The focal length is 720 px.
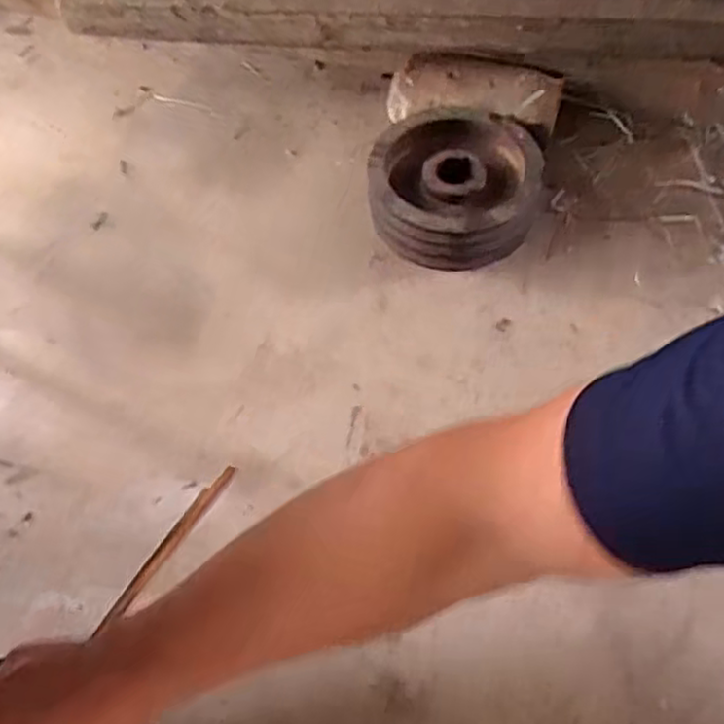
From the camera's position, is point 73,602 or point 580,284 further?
point 580,284

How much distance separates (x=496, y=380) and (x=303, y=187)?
349mm

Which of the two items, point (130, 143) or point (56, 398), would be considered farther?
point (130, 143)

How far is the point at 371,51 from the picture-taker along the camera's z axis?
0.872m

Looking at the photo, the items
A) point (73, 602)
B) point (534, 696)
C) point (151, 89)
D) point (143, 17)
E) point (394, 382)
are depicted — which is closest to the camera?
point (534, 696)

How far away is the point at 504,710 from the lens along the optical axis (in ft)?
1.846

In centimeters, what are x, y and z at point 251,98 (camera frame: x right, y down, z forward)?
(-14.4, -34.4, 93.4)

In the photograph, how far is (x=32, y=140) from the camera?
0.934 metres

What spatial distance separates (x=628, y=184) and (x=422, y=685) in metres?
0.595

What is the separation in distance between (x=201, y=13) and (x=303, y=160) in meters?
0.202

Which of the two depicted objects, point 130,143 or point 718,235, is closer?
point 718,235

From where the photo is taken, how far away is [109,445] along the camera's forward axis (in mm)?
704

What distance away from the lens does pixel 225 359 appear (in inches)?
29.24

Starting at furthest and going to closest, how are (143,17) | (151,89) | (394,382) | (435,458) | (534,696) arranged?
1. (151,89)
2. (143,17)
3. (394,382)
4. (534,696)
5. (435,458)

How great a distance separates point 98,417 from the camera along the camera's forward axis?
2.363 feet

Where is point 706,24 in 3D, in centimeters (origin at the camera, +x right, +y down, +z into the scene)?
(38.7, -37.9, 80.4)

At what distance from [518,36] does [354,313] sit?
37.0 centimetres

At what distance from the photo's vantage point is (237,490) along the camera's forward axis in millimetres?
664

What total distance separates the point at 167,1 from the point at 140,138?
0.546 ft

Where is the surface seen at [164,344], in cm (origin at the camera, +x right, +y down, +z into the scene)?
(-20.8, -1.8, 75.6)

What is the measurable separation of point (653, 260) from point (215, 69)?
2.028 ft

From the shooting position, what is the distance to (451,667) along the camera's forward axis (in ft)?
1.868

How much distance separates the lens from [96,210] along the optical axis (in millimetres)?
861
